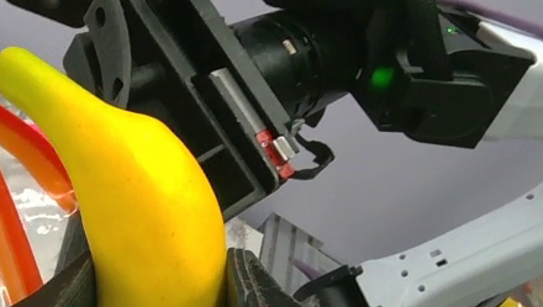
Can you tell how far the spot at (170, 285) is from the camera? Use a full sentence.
The spot at (170, 285) lies at roughly 120 mm from the camera.

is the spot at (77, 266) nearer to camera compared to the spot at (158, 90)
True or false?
True

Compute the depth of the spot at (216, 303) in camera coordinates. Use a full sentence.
Relative to the camera, the spot at (216, 303) sits at a depth of 128 mm.

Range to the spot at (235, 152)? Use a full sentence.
The depth of the spot at (235, 152) is 198 mm.

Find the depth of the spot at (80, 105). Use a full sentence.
The depth of the spot at (80, 105) is 131 mm.

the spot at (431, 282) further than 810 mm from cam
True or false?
False

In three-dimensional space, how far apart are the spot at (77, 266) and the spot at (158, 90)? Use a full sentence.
Taking depth into account, the spot at (77, 266) and the spot at (158, 90) are 98 mm apart.

